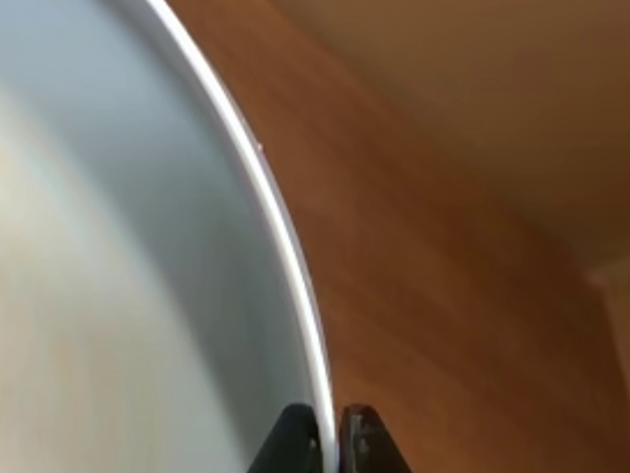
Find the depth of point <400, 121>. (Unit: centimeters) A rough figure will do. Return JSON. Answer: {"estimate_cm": 67}
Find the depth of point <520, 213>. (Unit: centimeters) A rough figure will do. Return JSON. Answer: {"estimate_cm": 79}
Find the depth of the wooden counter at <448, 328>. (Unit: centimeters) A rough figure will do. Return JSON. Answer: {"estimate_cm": 58}
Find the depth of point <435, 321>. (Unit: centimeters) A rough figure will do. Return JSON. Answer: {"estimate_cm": 57}
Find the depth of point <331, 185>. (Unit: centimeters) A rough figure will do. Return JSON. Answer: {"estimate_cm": 54}
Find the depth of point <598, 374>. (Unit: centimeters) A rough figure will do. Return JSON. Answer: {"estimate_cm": 75}
